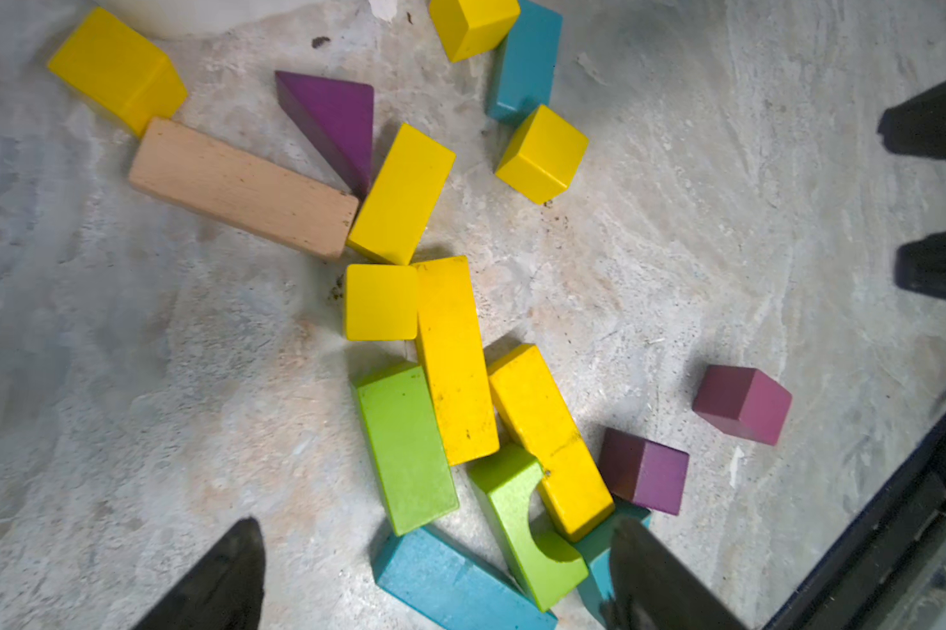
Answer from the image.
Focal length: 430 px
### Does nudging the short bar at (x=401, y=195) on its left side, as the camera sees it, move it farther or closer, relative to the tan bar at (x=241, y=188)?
farther

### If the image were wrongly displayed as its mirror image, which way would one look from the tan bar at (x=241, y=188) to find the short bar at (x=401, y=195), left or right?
left

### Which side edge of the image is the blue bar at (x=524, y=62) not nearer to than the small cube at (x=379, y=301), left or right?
left

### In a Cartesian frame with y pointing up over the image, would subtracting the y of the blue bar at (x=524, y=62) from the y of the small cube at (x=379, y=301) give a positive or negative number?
negative

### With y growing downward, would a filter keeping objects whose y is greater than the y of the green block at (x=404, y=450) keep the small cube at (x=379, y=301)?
no

